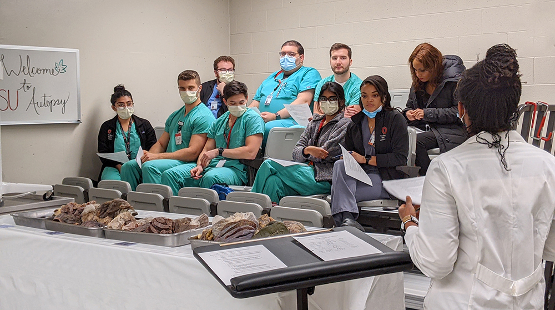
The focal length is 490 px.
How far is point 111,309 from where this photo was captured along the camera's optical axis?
1.58 m

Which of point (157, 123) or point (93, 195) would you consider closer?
point (93, 195)

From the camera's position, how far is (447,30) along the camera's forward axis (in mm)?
4867

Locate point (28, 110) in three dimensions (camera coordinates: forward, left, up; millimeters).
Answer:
(4344, 2229, 399)

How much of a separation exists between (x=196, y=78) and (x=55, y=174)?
1.64 meters

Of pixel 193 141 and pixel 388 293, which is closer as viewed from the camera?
pixel 388 293

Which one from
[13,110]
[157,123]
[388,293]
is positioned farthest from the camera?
[157,123]

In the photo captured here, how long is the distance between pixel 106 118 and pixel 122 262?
3721mm

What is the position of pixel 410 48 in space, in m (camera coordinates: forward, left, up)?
(5.05, -1.38, 1.11)

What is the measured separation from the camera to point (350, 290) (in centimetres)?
140

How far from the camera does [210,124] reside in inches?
173

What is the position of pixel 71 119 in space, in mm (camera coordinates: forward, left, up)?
(4656, 1975, 338)

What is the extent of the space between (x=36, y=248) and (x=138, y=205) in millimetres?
1663

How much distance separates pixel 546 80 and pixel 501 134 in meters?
3.77

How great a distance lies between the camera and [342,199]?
3102 millimetres

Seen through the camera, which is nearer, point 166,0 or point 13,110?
point 13,110

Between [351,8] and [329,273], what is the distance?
472 centimetres

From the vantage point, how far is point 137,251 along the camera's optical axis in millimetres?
1521

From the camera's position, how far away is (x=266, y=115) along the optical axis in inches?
180

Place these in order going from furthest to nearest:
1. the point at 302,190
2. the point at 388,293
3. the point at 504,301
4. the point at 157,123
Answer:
the point at 157,123 → the point at 302,190 → the point at 388,293 → the point at 504,301

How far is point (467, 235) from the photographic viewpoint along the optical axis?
124 centimetres

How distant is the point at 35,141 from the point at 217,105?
175 cm

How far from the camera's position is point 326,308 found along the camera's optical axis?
55.9 inches
